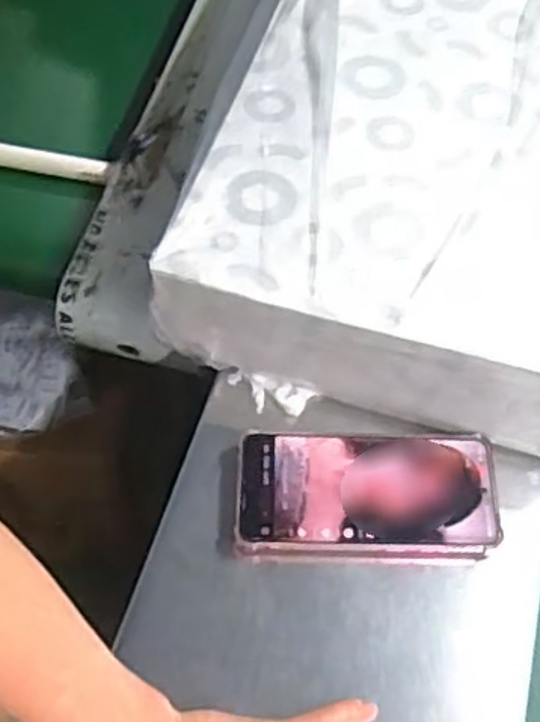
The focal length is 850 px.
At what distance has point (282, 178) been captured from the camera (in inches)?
22.67

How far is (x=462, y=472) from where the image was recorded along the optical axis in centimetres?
52.2

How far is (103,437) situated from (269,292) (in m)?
0.529

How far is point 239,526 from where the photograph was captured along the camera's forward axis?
511 millimetres

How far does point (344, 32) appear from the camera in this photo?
650mm

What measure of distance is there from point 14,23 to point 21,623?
0.731 m

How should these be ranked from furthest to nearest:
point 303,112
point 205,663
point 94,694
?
1. point 303,112
2. point 205,663
3. point 94,694

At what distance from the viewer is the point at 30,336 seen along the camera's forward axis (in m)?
1.025

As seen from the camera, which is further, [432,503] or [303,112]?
[303,112]

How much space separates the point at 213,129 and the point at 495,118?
0.203 metres

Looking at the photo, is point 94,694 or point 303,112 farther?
point 303,112

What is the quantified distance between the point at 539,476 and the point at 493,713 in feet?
0.534

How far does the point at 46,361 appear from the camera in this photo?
999 mm

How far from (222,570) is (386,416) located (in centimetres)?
14.8

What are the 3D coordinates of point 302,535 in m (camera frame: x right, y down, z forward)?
(0.020, 0.106, 0.505)

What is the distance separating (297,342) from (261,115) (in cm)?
18.1

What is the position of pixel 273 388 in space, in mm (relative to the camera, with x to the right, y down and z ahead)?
(3, 20, 570)

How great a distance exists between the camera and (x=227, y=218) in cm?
55.5

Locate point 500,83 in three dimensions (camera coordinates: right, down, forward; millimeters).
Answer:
(171, -204, 632)

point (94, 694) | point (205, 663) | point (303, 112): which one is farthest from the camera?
point (303, 112)

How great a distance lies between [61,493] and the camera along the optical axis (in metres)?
1.025

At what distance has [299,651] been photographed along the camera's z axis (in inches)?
18.98
